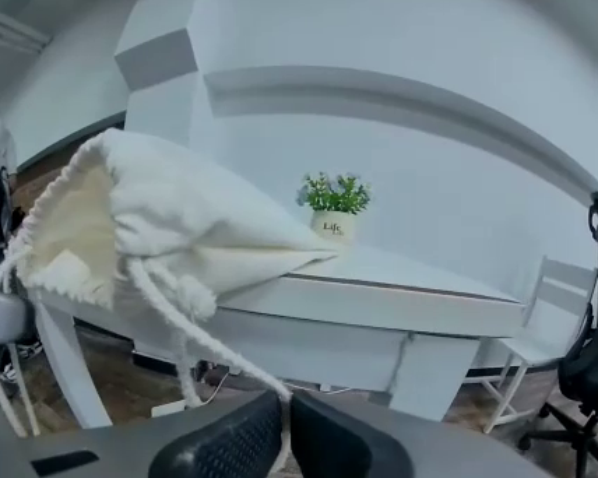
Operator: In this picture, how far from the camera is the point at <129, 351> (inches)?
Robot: Close to 40 inches.
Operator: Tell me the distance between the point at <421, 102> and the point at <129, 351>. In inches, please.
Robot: Around 88 inches, point to point.
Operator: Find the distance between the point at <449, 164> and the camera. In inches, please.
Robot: 37 inches from the camera.
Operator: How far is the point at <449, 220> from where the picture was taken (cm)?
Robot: The point at <449, 220> sits about 96 centimetres away.
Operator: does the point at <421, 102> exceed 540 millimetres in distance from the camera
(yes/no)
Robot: Yes.
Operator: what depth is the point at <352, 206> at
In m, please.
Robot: Around 0.52 metres.
